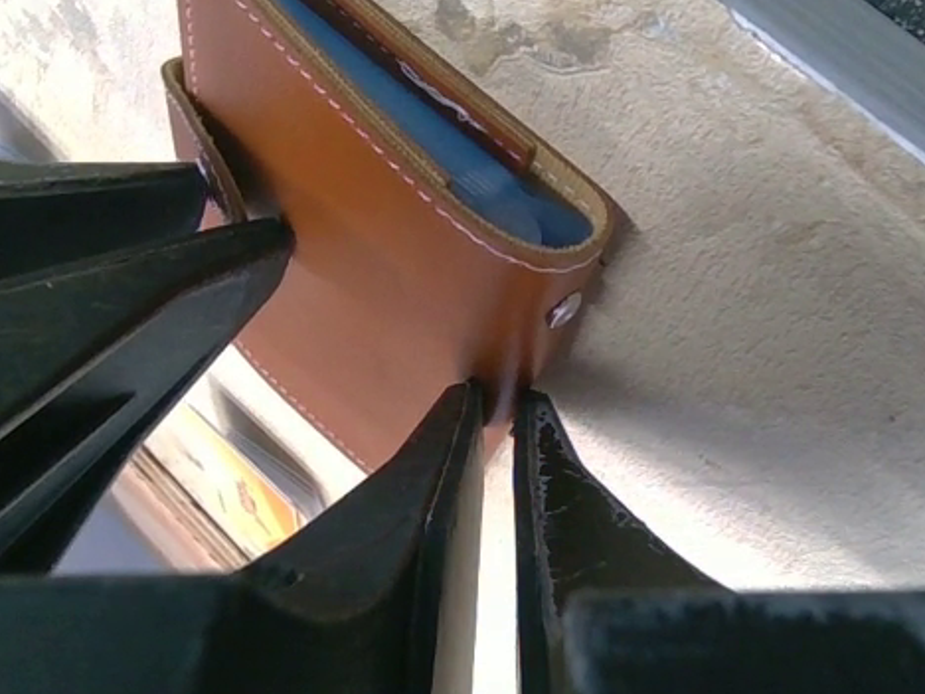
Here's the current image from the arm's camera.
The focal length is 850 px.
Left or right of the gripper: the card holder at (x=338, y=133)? left
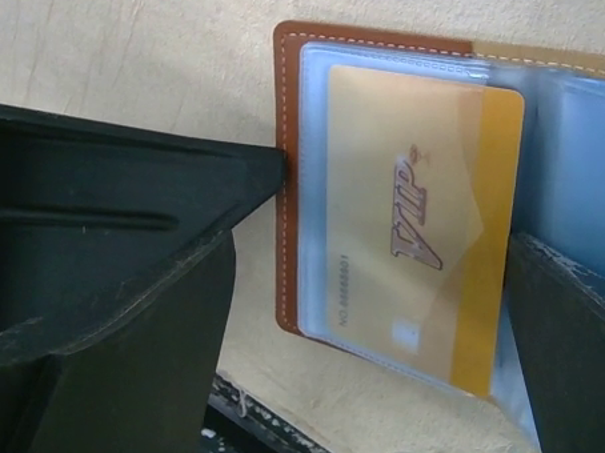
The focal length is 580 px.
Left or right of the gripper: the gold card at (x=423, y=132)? right
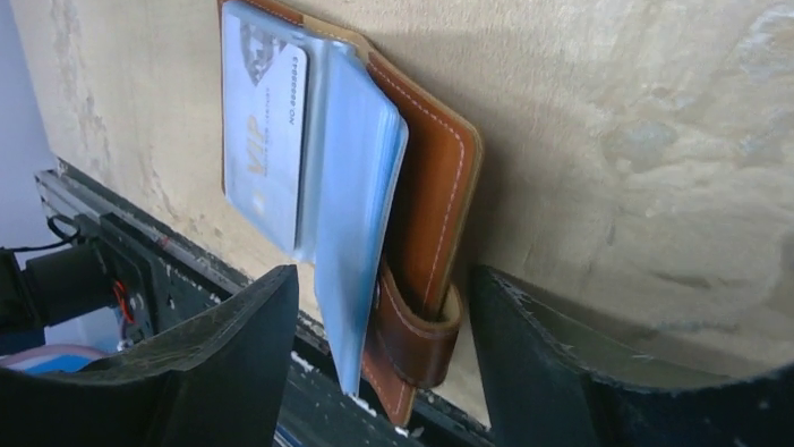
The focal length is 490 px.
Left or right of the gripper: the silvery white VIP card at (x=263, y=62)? left
